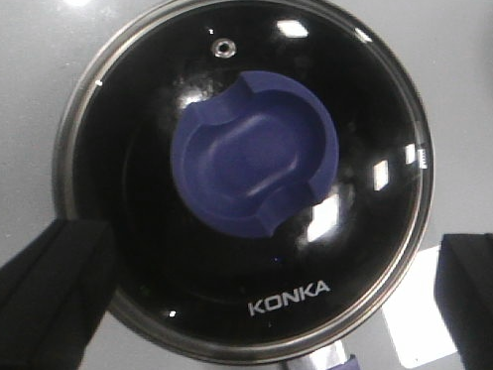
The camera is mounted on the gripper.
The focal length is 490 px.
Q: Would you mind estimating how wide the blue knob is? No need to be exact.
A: 6 cm.
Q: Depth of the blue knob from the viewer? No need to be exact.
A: 18 cm.
